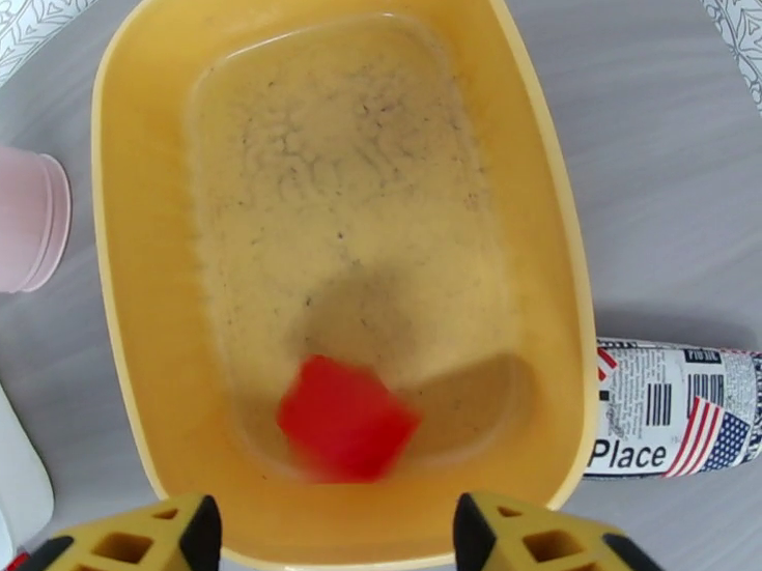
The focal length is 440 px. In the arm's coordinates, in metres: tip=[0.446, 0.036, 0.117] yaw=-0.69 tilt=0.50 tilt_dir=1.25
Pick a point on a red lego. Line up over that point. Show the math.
Red lego: pixel (348, 416)
Going straight down, the gripper lands at: (391, 421)
Offset right in the image ≈ -0.016 m
Offset up in the image ≈ 0.002 m
Image right, in the arm's axes = (cos(yaw), sin(yaw)) = (cos(-0.69), sin(-0.69)) = (0.771, -0.637)
Image up, in the arm's axes = (-sin(yaw), cos(yaw)) = (0.637, 0.771)
Move = offset right × image right + offset up × image up = -0.016 × (0.771, -0.637) + 0.002 × (0.637, 0.771) = (-0.011, 0.012) m
Target = tip + move = (0.446, 0.036) + (-0.011, 0.012) = (0.435, 0.048) m
Length of the move = √((-0.011)² + 0.012²) = 0.016 m
Lined up before moving (within 0.02 m)? 0.016 < 0.02, so yes
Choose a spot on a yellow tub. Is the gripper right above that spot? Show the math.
Yellow tub: pixel (125, 292)
Going straight down, the gripper lands at: (391, 421)
Offset right in the image ≈ -0.092 m
Offset up in the image ≈ 0.051 m
Image right, in the arm's axes = (cos(yaw), sin(yaw)) = (cos(-0.69), sin(-0.69)) = (0.771, -0.637)
Image up, in the arm's axes = (-sin(yaw), cos(yaw)) = (0.637, 0.771)
Move = offset right × image right + offset up × image up = -0.092 × (0.771, -0.637) + 0.051 × (0.637, 0.771) = (-0.038, 0.098) m
Target = tip + move = (0.446, 0.036) + (-0.038, 0.098) = (0.408, 0.134) m
Length of the move = √((-0.038)² + 0.098²) = 0.105 m
Lined up (within 0.02 m)? 0.105 ≥ 0.02, so no
